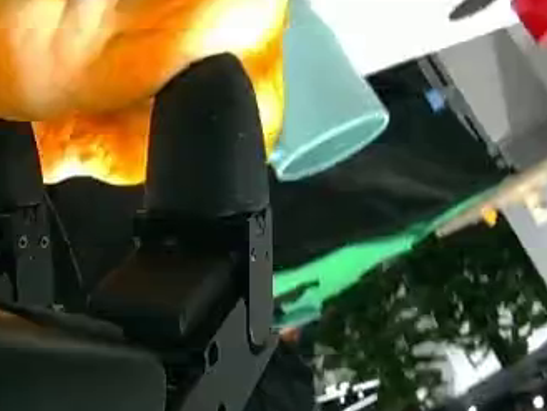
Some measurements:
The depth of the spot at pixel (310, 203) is 1.0 metres.
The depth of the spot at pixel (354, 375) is 4.4 metres.
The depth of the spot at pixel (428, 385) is 4.4 metres.
